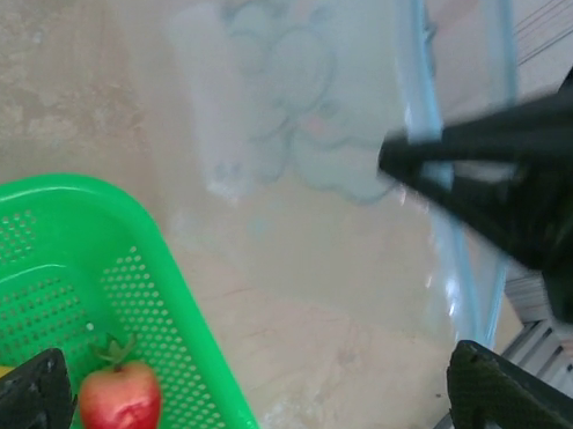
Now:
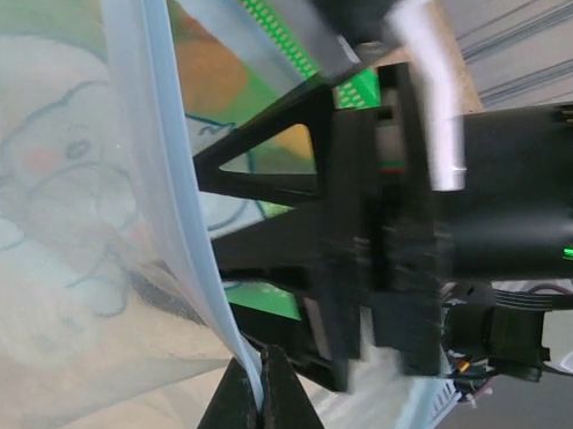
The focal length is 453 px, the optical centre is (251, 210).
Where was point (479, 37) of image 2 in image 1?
hidden
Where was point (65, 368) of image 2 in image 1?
out of view
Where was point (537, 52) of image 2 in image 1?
hidden
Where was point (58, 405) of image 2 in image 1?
out of view
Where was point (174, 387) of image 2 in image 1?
out of view
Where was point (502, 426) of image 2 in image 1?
out of view
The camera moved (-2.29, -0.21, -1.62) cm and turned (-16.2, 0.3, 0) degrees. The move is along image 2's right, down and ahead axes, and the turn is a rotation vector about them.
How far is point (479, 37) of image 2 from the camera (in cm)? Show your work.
Same point in image 1: hidden, so can't triangulate
Depth by eye ~ 68.8 cm
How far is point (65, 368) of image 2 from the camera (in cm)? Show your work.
Same point in image 1: out of view, so can't triangulate
Depth by eye ~ 34.7 cm
